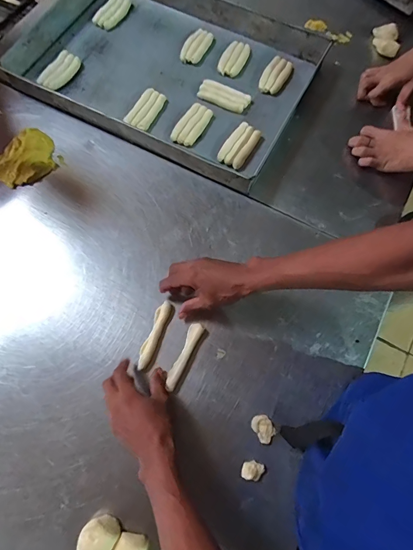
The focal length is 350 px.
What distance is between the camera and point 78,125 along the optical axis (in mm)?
736

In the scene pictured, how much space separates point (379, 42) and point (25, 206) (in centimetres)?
90.0

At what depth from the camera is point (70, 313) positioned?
60.9 cm

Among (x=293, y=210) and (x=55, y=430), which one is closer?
(x=55, y=430)

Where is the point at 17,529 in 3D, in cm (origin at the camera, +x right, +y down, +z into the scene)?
(-28.3, 38.0, 50.3)

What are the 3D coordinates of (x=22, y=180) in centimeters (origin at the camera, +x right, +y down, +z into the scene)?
(-37.2, -19.1, 67.6)

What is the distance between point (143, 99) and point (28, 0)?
5.963 feet

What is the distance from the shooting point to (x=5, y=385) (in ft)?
1.86

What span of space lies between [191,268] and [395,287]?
273 mm

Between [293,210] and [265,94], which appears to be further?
[265,94]

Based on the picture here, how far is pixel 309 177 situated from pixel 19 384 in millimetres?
666

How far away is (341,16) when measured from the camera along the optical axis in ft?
3.33

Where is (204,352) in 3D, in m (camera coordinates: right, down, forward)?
(-0.005, 0.132, 0.587)

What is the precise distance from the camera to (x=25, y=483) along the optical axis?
1.725ft

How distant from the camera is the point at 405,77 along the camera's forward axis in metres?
0.78

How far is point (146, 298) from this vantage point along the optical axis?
24.35 inches

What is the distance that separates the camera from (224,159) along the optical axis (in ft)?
2.32

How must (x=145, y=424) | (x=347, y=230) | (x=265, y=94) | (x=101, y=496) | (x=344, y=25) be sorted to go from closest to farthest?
1. (x=145, y=424)
2. (x=101, y=496)
3. (x=347, y=230)
4. (x=265, y=94)
5. (x=344, y=25)

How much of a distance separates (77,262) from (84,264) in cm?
1.5

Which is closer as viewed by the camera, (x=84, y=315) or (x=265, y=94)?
(x=84, y=315)

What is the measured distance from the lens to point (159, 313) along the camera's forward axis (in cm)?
59.4

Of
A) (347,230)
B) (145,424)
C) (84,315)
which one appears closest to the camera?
(145,424)

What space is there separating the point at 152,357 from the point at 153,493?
0.20 meters
